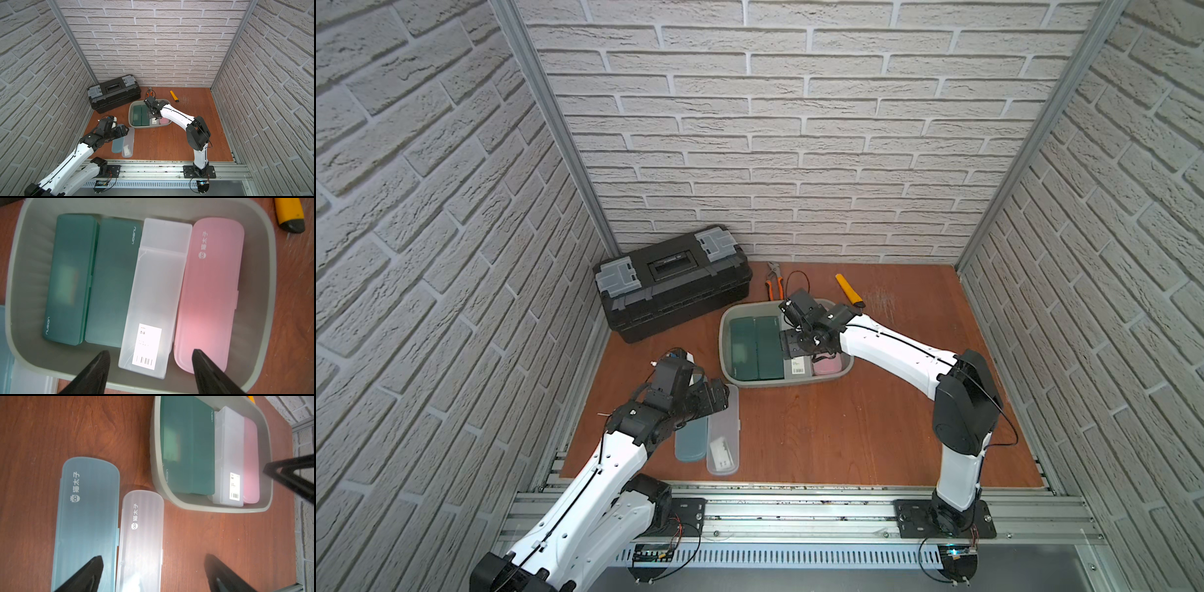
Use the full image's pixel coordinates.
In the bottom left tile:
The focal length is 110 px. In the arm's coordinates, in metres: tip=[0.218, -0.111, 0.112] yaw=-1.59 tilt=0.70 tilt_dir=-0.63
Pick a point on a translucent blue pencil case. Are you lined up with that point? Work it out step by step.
Translucent blue pencil case: pixel (86, 514)
Where the gripper would land if it went straight down: (129, 534)
Offset right in the picture ≈ -0.063 m
Offset up in the picture ≈ 0.032 m
Picture right, in the arm's axes = (cos(yaw), sin(yaw)) = (cos(-1.59), sin(-1.59)) = (-0.019, -1.000)
Picture up, in the arm's axes = (-sin(yaw), cos(yaw)) = (1.000, -0.019)
Move = offset right × picture right + offset up × picture up = -0.063 × (-0.019, -1.000) + 0.032 × (1.000, -0.019) = (0.033, 0.062) m
Goal = tip + move = (0.218, -0.111) + (0.033, 0.062) = (0.251, -0.049) m
Length of the move = √(0.033² + 0.062²) = 0.070 m
Lined up (within 0.02 m)? 0.070 ≥ 0.02, so no
